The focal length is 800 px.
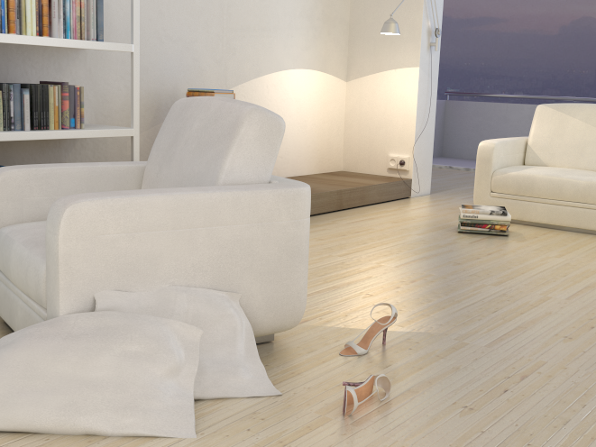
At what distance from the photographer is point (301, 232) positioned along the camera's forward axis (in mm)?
2740

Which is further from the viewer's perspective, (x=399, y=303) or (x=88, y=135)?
(x=88, y=135)

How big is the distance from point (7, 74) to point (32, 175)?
65.0 inches

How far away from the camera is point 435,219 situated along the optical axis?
571 centimetres

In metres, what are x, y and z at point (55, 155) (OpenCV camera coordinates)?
(-1.41, -0.40, 4.69)

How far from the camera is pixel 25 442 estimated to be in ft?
6.66

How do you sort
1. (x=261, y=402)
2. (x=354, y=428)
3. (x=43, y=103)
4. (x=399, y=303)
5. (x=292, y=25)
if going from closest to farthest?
(x=354, y=428) < (x=261, y=402) < (x=399, y=303) < (x=43, y=103) < (x=292, y=25)

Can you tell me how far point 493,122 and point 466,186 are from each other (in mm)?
2672

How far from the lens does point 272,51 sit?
615 centimetres

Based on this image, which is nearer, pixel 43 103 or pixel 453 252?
pixel 43 103

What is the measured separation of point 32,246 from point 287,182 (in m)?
0.87

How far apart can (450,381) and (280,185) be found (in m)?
0.85

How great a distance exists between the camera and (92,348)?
2.18 m

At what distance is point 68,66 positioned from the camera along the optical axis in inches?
184

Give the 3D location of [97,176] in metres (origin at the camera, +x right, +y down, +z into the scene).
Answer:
(-0.77, -0.18, 3.11)

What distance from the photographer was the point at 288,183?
9.08 ft

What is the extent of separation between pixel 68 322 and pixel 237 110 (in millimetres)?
934

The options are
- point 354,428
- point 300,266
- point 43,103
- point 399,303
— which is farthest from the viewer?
point 43,103

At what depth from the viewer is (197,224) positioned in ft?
8.19

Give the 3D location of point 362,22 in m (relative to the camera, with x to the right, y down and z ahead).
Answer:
(0.55, -1.72, 6.85)

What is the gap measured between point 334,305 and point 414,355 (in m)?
0.65

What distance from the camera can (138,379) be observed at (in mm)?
2154

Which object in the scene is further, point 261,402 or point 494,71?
point 494,71
